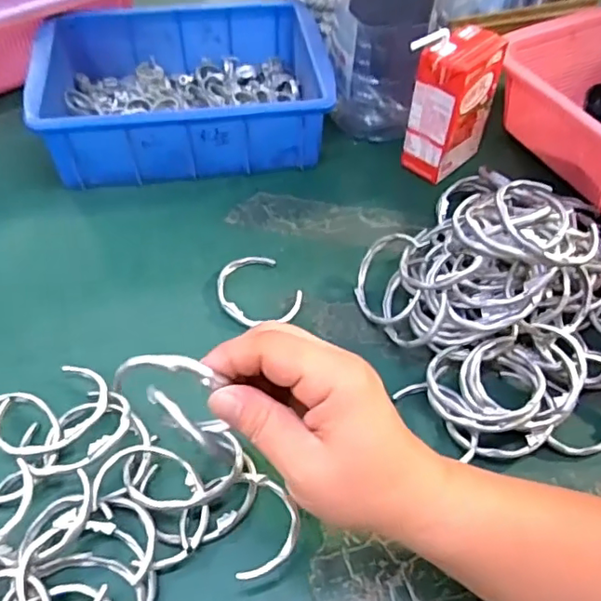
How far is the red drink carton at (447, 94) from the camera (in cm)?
47.2
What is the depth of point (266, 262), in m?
0.41
